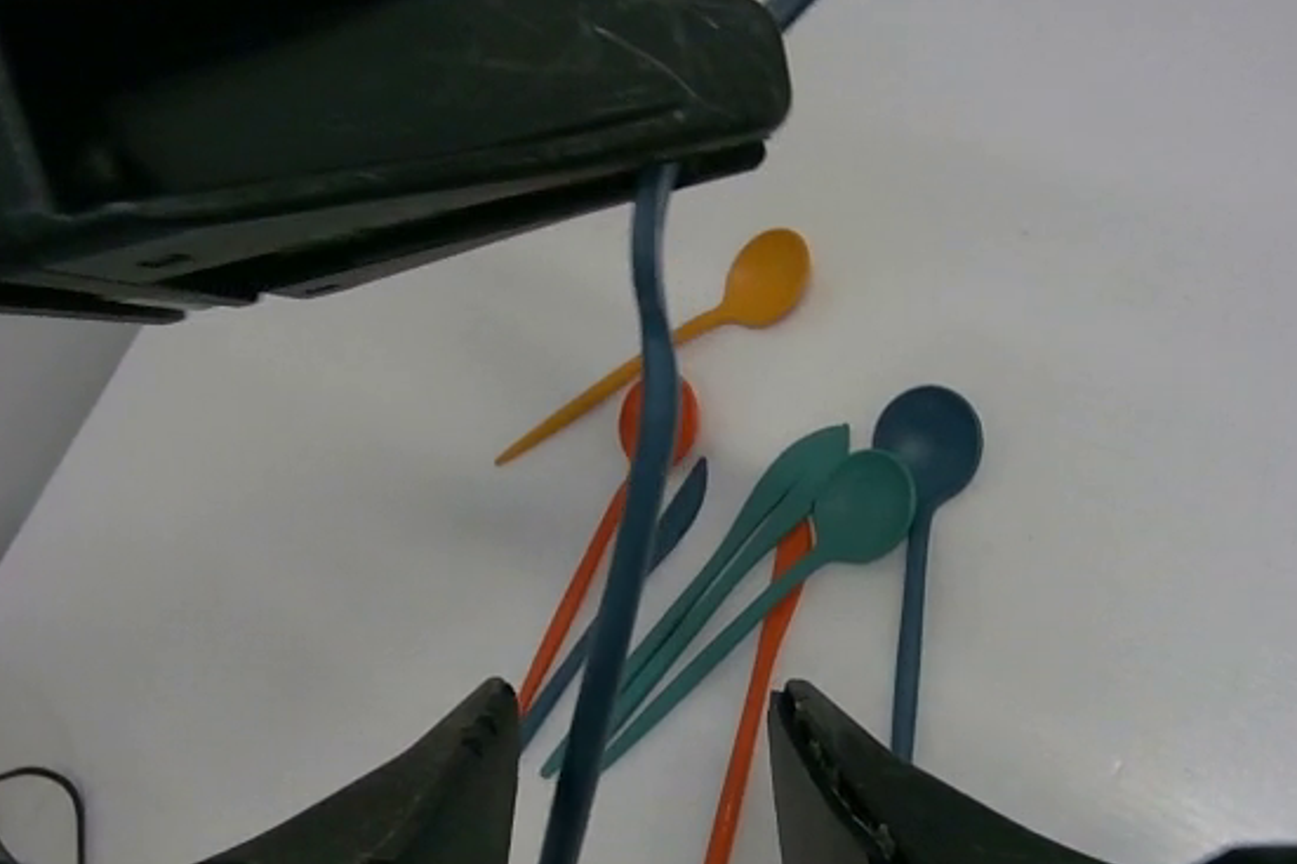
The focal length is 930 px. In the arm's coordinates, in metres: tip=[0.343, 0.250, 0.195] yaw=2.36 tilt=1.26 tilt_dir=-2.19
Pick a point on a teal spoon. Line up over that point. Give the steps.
Teal spoon: pixel (867, 502)
Going straight down, the gripper lands at: (906, 818)
Offset right in the image ~ 0.000 m
Offset up in the image ~ 0.113 m
Image right, in the arm's axes = (cos(yaw), sin(yaw)) = (cos(2.36), sin(2.36)) = (-0.710, 0.704)
Image up, in the arm's axes = (-sin(yaw), cos(yaw)) = (-0.704, -0.710)
Move = offset right * image right + offset up * image up = 0.000 * (-0.710, 0.704) + 0.113 * (-0.704, -0.710) = (-0.080, -0.080) m
Goal = tip + move = (0.343, 0.250) + (-0.080, -0.080) = (0.263, 0.170) m
Distance to move = sqrt((-0.080)**2 + (-0.080)**2) = 0.113 m
Lined up to begin with (within 0.02 m)? 0.113 >= 0.02, so no
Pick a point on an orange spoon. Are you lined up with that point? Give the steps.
Orange spoon: pixel (730, 799)
Going straight down, the gripper lands at: (906, 818)
Offset right in the image ~ -0.064 m
Offset up in the image ~ 0.010 m
Image right, in the arm's axes = (cos(yaw), sin(yaw)) = (cos(2.36), sin(2.36)) = (-0.710, 0.704)
Image up, in the arm's axes = (-sin(yaw), cos(yaw)) = (-0.704, -0.710)
Move = offset right * image right + offset up * image up = -0.064 * (-0.710, 0.704) + 0.010 * (-0.704, -0.710) = (0.038, -0.052) m
Goal = tip + move = (0.343, 0.250) + (0.038, -0.052) = (0.381, 0.198) m
Distance to move = sqrt(0.038**2 + (-0.052)**2) = 0.064 m
Lined up (within 0.02 m)? 0.064 >= 0.02, so no
